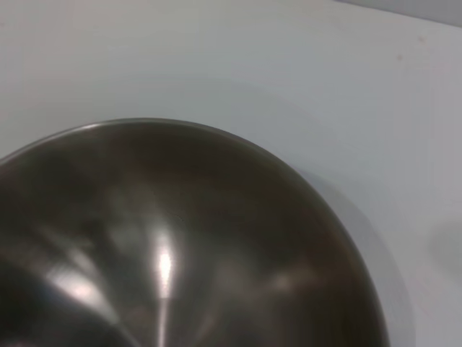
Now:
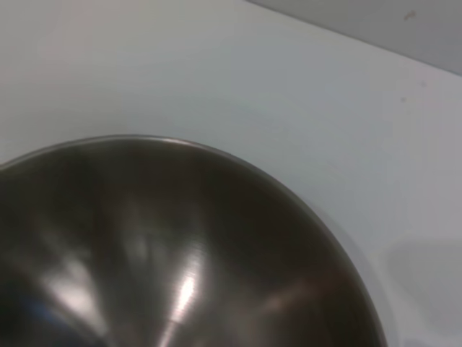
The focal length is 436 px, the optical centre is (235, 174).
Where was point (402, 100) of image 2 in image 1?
[398, 57]
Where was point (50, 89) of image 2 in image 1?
[51, 86]
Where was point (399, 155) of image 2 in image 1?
[399, 111]
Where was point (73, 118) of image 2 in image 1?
[75, 111]
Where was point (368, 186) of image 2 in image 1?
[369, 145]
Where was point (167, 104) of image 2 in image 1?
[163, 88]
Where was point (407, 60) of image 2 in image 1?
[400, 17]
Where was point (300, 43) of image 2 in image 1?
[291, 13]
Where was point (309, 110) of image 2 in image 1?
[304, 78]
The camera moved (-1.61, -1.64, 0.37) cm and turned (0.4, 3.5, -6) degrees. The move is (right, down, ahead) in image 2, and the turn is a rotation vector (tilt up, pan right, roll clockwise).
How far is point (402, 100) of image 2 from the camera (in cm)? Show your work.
In image 1: (398, 57)
Lens distortion: small
With the camera's turn undone = (398, 57) rotated by (-0.4, -3.5, 6) degrees = (379, 79)
Shift in x = 379 - 402 = -23 px
Pixels from centre = 379 - 235 = 144 px
Depth = (focal length · move right - pixels from centre · move ahead) / shift = (436 · (-1.61) - 144 · 0.37) / (-23) = (-701.96 - 53.28) / (-23) = -755.24 / (-23) = 32.8 cm
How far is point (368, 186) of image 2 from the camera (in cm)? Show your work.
In image 1: (369, 145)
Lens distortion: small
With the camera's turn undone = (369, 145) rotated by (-0.4, -3.5, 6) degrees = (342, 161)
Shift in x = 342 - 368 = -26 px
Pixels from centre = 342 - 235 = 107 px
Depth = (focal length · move right - pixels from centre · move ahead) / shift = (436 · (-1.61) - 107 · 0.37) / (-26) = (-701.96 - 39.59) / (-26) = -741.55 / (-26) = 28.5 cm
